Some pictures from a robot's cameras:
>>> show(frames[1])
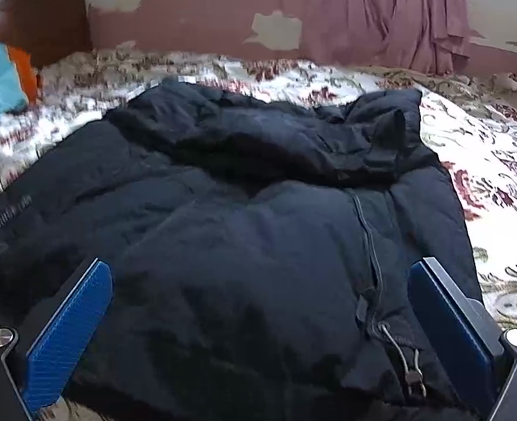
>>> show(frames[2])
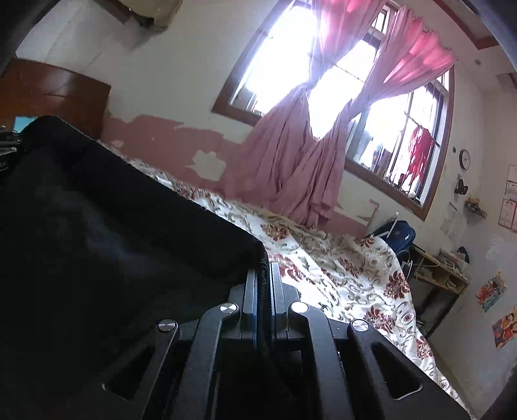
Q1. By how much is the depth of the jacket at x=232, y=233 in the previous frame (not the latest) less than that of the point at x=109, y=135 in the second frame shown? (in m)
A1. 0.783 meters.

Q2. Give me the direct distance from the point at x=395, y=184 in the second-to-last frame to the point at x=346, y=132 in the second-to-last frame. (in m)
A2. 0.148 meters.

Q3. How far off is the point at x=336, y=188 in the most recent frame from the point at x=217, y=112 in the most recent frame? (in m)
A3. 0.858 meters.

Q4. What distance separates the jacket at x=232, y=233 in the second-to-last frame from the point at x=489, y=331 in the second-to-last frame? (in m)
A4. 0.226 meters.

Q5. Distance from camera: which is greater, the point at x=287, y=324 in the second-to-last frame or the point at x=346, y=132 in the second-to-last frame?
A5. The point at x=346, y=132 in the second-to-last frame.

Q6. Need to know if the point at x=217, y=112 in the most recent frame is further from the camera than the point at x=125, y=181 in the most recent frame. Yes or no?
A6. Yes.

